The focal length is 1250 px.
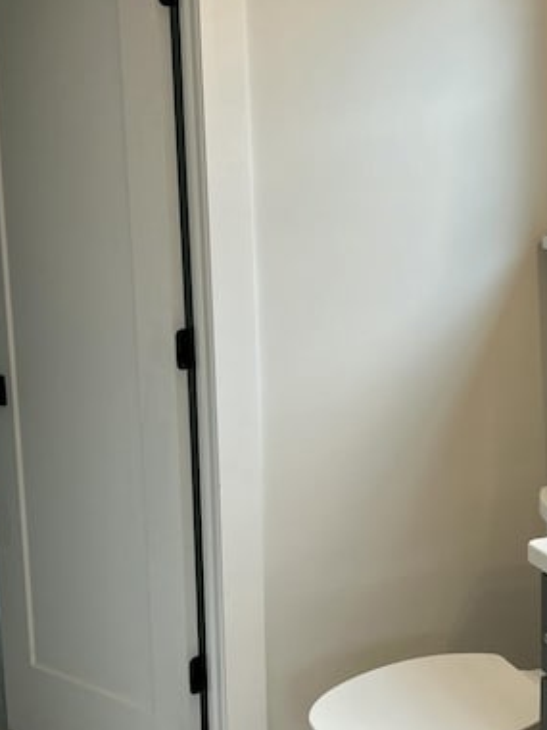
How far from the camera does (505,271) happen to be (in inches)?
111

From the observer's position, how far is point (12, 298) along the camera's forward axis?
306 centimetres

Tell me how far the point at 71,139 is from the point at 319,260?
2.04 ft

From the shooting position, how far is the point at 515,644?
9.73ft

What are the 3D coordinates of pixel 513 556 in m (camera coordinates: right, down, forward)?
(0.57, 0.46, 2.93)

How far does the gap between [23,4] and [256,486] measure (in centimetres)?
119

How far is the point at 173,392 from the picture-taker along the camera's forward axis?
2.73 meters

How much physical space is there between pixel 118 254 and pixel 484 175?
2.71ft

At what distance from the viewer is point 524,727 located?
225cm

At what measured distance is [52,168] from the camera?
288 cm

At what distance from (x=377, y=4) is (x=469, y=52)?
9.4 inches

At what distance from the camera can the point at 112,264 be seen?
280 cm

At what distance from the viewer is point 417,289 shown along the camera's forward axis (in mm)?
2751

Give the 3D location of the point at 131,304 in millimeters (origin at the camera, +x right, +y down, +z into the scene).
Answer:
(-306, -131, 2771)

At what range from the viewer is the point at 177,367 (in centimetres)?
272

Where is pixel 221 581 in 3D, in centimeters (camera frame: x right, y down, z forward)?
(-11, 46, 270)

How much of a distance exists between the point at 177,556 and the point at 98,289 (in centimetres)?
62

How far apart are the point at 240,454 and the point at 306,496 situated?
0.19 metres
